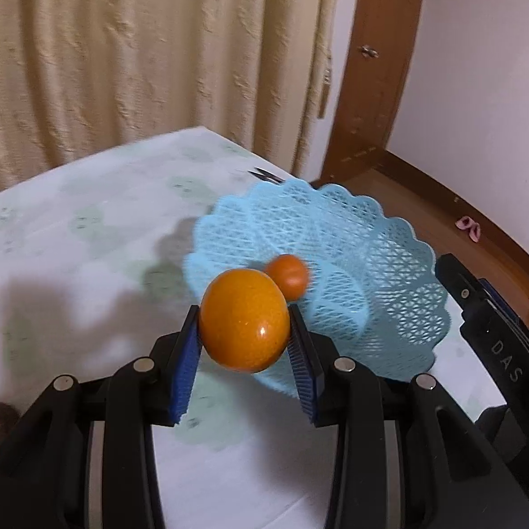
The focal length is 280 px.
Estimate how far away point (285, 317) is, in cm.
10.4
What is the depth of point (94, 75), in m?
0.475
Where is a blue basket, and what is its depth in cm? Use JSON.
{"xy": [375, 295], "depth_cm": 24.0}
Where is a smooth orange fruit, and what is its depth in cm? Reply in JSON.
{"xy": [242, 311], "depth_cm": 9.7}
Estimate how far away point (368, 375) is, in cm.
6.6
